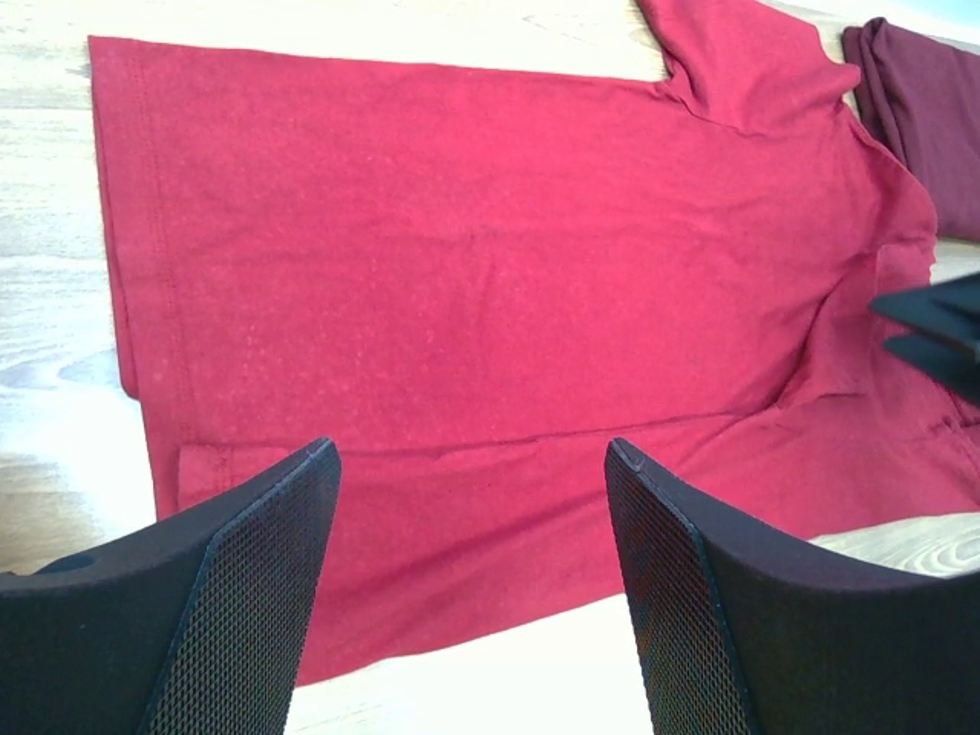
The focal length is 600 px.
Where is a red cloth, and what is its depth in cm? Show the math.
Position in the image: (467, 274)
Edge pixels: (484, 71), (588, 601)
Span in pixels = √((588 − 484)² + (601 − 71)²) = 540 px
True span ≈ 36.2 cm
Depth = focal length × true span / span in pixels = 600 × 36.2 / 540 = 40.2 cm
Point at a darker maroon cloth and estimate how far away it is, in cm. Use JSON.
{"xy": [916, 92], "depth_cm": 54.2}
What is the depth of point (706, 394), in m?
0.43
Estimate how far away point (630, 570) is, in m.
0.12
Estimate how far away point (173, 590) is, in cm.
7.4
